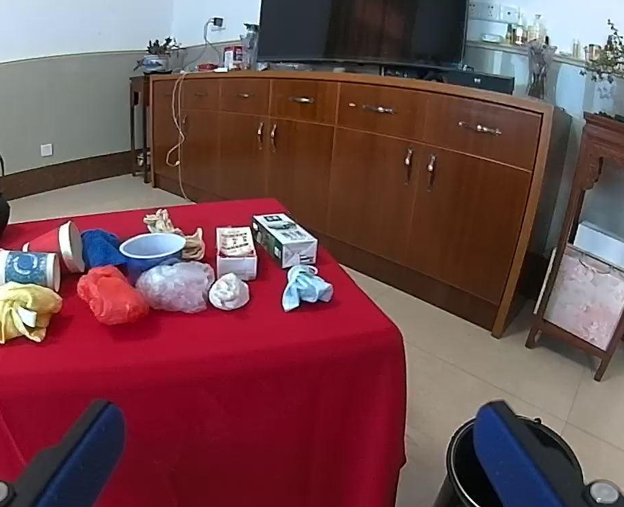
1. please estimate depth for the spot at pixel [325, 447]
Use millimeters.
Looks like 480 millimeters.
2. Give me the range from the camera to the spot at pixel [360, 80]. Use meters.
About 1.420 meters.
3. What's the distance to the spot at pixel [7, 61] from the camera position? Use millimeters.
Around 1997 millimeters.
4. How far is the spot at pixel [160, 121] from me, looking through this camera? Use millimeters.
About 2393 millimeters from the camera.
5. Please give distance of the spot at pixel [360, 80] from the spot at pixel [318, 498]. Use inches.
~52.8 inches
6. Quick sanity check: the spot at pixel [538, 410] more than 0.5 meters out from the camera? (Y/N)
Y
